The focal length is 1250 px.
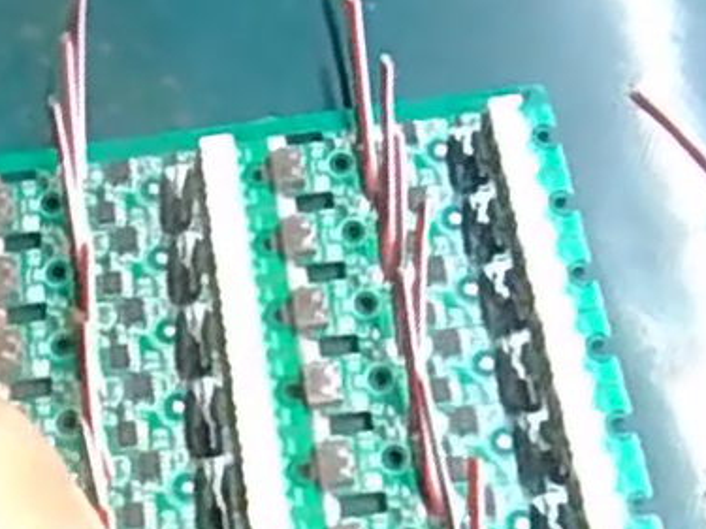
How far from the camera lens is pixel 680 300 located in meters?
0.267

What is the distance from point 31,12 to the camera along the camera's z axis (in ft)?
0.932

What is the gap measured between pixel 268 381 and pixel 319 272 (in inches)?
1.02

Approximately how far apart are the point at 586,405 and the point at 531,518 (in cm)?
2.4

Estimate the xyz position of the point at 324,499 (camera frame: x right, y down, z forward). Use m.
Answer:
(-0.006, 0.046, 0.248)

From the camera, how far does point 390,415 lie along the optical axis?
254 millimetres

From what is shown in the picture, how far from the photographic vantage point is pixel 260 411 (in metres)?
0.252

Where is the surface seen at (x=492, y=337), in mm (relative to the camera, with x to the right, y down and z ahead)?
(28, 15, 259)

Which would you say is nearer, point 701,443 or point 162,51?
point 701,443

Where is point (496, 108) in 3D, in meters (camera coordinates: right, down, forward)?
(0.031, -0.034, 0.272)

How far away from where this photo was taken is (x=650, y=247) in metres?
0.269

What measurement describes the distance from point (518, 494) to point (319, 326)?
0.051 metres

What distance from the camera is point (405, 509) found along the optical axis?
248 millimetres

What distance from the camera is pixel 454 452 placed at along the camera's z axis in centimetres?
25.2

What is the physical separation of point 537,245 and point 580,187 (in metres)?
0.020

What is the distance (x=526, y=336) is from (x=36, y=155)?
0.365 ft

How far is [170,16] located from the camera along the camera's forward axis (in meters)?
0.286

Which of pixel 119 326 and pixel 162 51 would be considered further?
pixel 162 51

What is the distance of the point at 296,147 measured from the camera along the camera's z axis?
0.888ft
